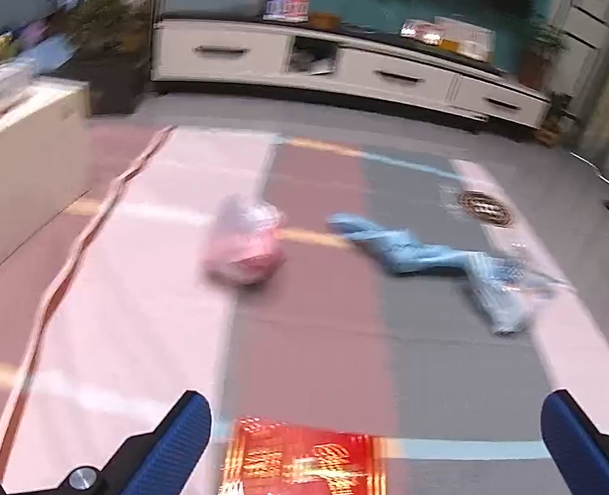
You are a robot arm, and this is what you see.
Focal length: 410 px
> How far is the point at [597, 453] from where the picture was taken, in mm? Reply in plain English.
The distance between the lens and the point at [597, 453] is 63 mm.
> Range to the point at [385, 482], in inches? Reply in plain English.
Relative to the camera, the point at [385, 482] sits at a depth of 7.7 in.
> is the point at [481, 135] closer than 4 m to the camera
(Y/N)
Y
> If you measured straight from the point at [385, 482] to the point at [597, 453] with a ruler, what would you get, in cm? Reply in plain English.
The point at [385, 482] and the point at [597, 453] are 16.0 cm apart.
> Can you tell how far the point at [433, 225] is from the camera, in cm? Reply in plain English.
From the viewpoint of this photo, the point at [433, 225] is 44.4 cm away.
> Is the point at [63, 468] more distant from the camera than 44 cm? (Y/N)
N
